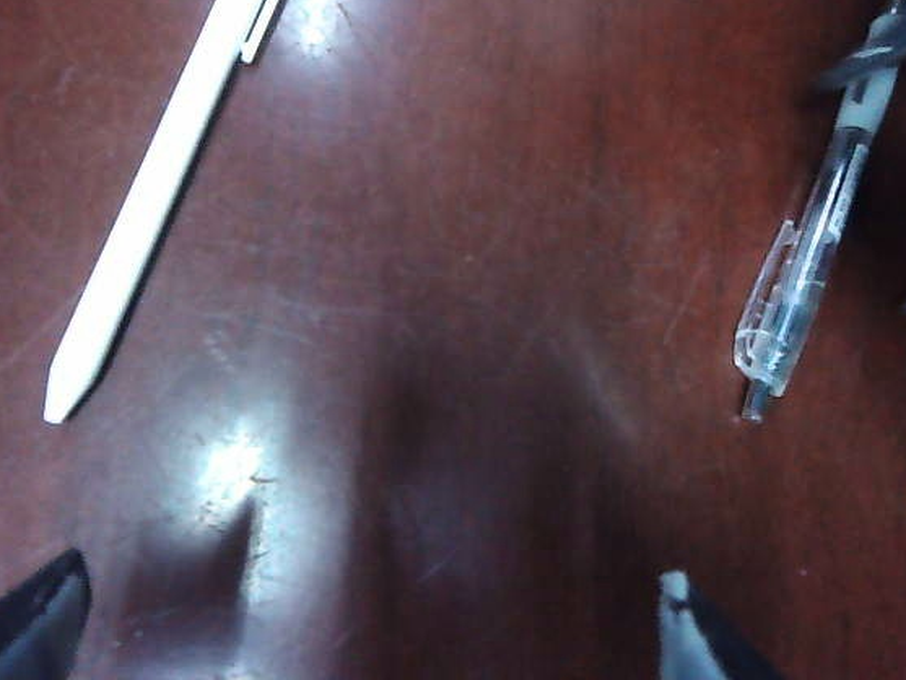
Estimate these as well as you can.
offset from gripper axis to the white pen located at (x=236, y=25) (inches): 2 to the left and 2 up
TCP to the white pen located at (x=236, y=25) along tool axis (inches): 6
